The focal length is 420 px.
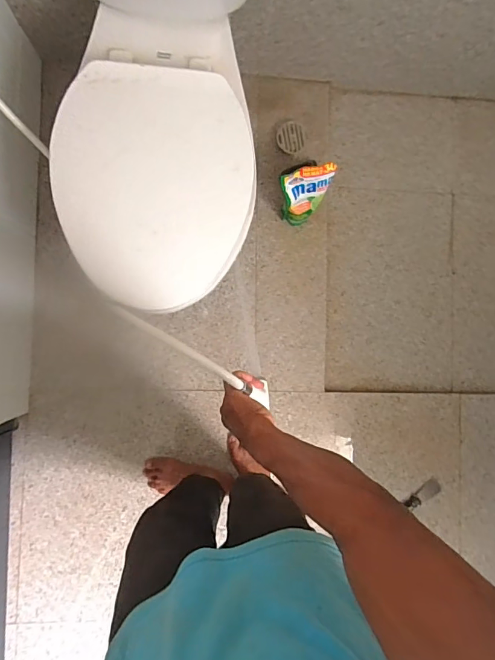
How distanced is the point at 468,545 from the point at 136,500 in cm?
92.9

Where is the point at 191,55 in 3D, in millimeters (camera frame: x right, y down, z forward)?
(-105, -510, 771)

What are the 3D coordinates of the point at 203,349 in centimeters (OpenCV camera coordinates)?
(-12.1, 5.4, 114.5)

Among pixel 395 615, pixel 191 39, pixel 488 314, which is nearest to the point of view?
pixel 395 615

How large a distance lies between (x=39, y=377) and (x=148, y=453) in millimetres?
348

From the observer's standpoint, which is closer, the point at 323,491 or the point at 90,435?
the point at 323,491

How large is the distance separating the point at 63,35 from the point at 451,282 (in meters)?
1.238

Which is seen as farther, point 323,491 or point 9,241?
point 9,241

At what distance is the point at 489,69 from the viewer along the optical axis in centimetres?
114.8

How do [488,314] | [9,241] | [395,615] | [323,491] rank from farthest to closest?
[488,314] → [9,241] → [323,491] → [395,615]

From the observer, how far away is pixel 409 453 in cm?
118.7

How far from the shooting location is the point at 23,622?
3.492 ft

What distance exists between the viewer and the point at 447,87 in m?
1.223

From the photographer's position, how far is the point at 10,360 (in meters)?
0.988

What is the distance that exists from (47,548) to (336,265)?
43.05 inches

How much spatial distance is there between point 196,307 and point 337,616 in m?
0.874

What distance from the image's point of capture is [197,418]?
3.694ft

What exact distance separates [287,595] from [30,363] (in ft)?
3.044

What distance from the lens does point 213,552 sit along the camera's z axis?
0.499 metres

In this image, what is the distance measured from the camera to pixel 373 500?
0.344 meters

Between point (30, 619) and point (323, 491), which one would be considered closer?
point (323, 491)

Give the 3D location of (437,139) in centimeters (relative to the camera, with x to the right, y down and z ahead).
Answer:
(57.7, -57.9, 126.2)

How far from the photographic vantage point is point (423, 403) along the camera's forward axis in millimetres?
1198
